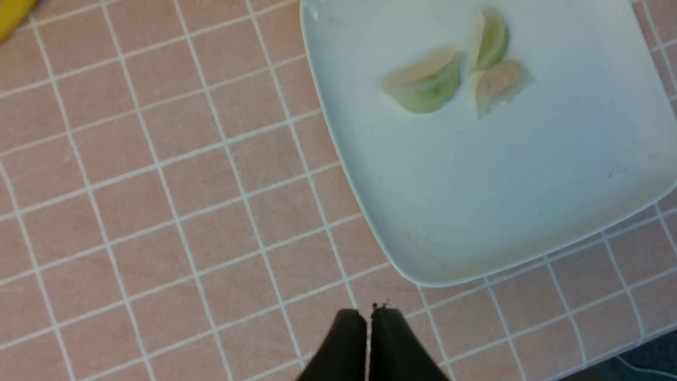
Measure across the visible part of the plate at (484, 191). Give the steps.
Actual size ~ 23.9 cm
Edge pixels: (340, 157), (647, 47)
Apparent size = sqrt((647 - 340)**2 + (157 - 47)**2) = 326 px
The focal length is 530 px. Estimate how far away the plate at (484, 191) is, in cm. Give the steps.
Depth = focal length * actual size / apparent size = 530 * 23.9 / 326 = 38.9 cm
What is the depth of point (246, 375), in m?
0.359
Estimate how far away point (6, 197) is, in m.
0.354
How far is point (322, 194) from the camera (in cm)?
37.4
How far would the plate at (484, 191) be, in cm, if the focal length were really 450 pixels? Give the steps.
Depth = focal length * actual size / apparent size = 450 * 23.9 / 326 = 33.0 cm
